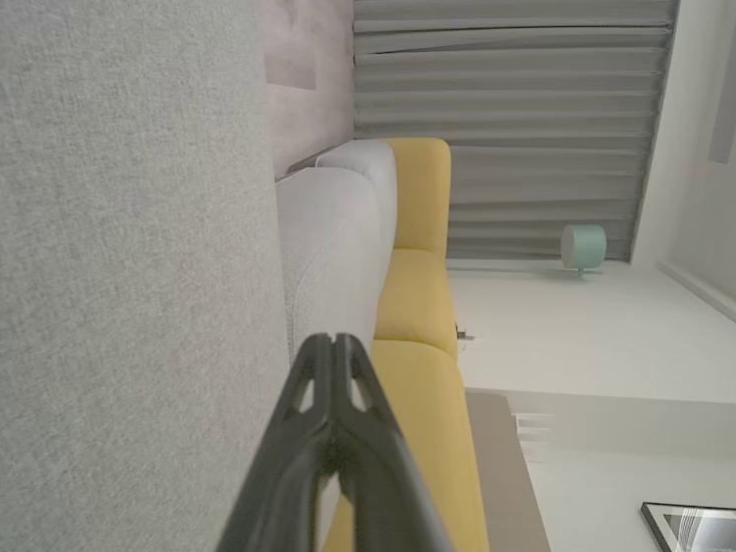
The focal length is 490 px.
- Depth estimate for the surface at 687,145, please. Answer in m. Digits only.
= 3.34
- Depth estimate for the surface at 114,149, please. Answer in m. Digits only.
= 0.17
- Depth estimate for the surface at 418,208, please. Answer in m. Digits only.
= 2.85
